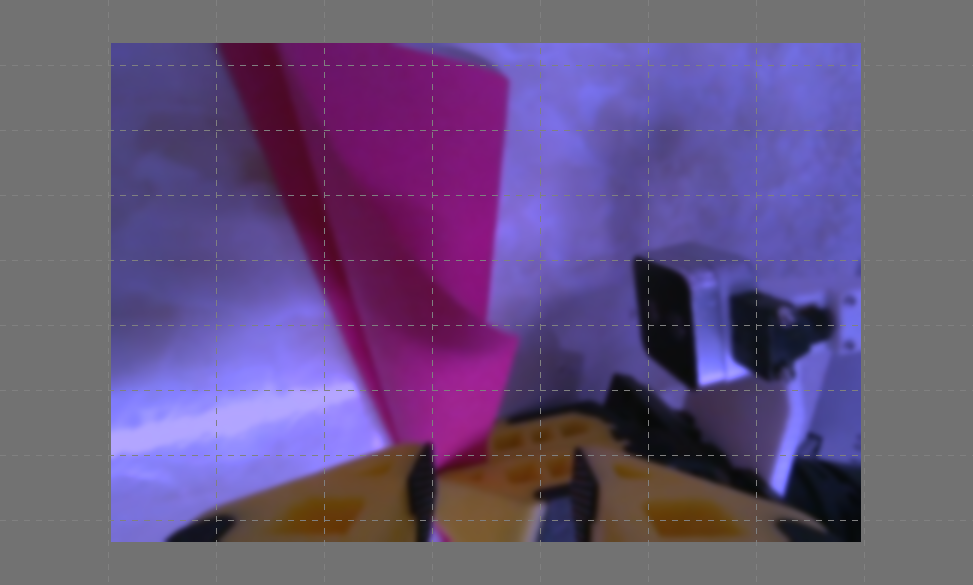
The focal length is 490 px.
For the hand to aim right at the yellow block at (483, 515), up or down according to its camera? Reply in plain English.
Needs to go down.
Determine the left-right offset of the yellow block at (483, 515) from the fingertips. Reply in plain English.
Should be 0.6 centimeters to the left.
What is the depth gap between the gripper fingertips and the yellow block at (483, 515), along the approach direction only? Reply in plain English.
3.3 centimeters or so.
